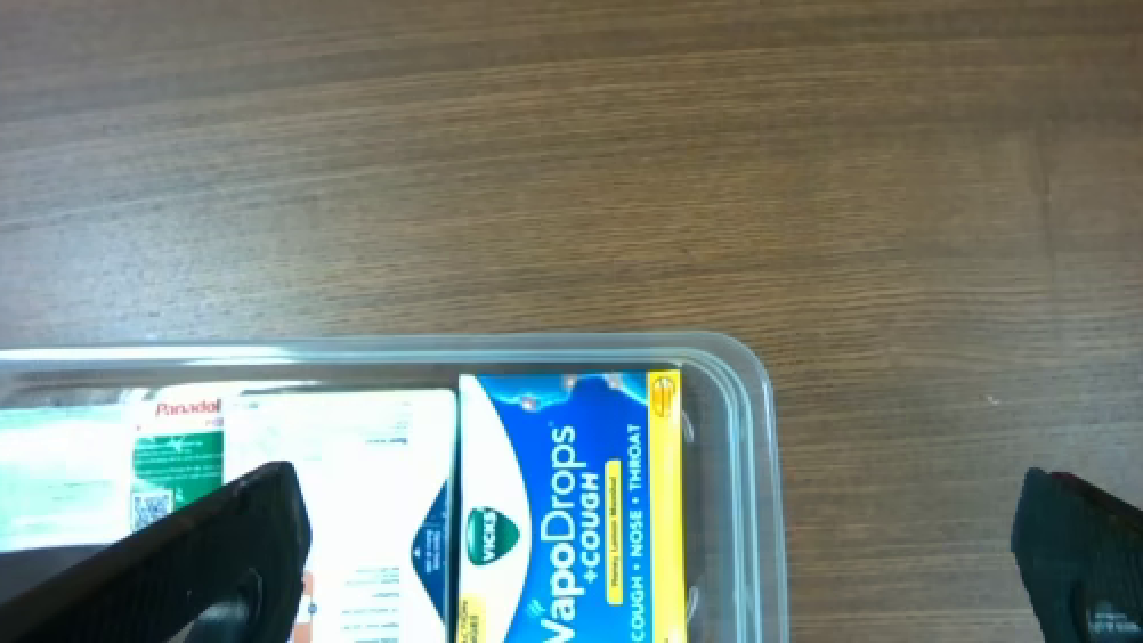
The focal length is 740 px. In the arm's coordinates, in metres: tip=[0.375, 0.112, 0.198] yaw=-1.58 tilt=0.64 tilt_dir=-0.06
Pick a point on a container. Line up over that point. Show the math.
Container: pixel (10, 379)
Spot straight below the gripper: (660, 430)
Offset right in the image ≈ -0.265 m
Offset up in the image ≈ 0.016 m
Image right, in the arm's axes = (cos(yaw), sin(yaw)) = (cos(-1.58), sin(-1.58)) = (-0.009, -1.000)
Image up, in the arm's axes = (-sin(yaw), cos(yaw)) = (1.000, -0.009)
Move = offset right × image right + offset up × image up = -0.265 × (-0.009, -1.000) + 0.016 × (1.000, -0.009) = (0.018, 0.265) m
Goal = tip + move = (0.375, 0.112) + (0.018, 0.265) = (0.393, 0.377) m
Distance to move = √(0.018² + 0.265²) = 0.266 m
Lined up before the move (within 0.02 m)? 0.266 ≥ 0.02, so no
